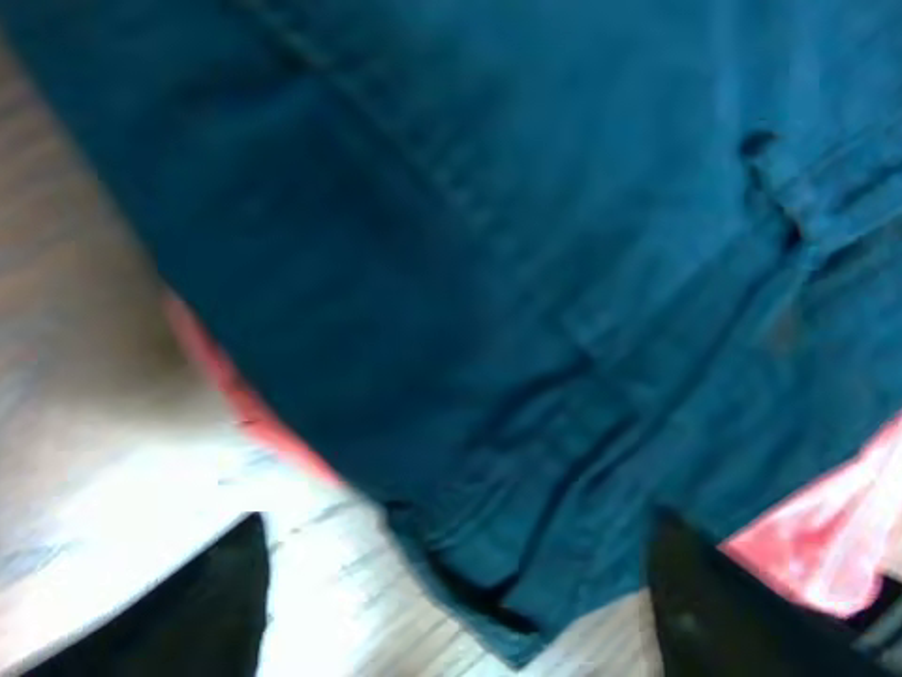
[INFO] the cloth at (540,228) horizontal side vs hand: right
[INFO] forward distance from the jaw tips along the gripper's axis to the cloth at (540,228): 5.7 cm
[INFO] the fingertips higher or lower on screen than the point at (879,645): higher
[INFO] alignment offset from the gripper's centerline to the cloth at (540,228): right 1.8 cm, up 3.8 cm
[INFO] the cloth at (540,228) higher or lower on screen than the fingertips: higher
